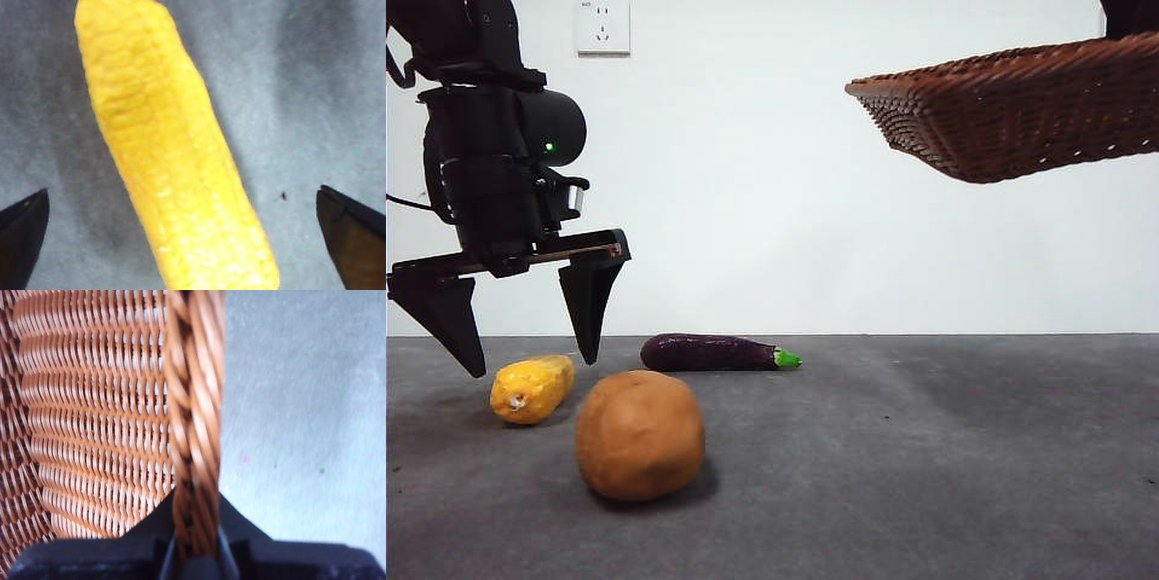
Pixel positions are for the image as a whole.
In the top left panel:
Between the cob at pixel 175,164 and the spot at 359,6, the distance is 10.4 cm.
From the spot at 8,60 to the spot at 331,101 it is 13.3 cm.
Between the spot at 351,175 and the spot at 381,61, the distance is 5.1 cm.
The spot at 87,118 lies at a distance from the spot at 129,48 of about 4.6 cm.
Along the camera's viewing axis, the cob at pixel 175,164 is 13.1 cm out.
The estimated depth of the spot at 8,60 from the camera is 15.0 cm.
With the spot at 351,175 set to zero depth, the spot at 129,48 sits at -5.7 cm.
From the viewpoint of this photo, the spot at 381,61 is 17.1 cm away.
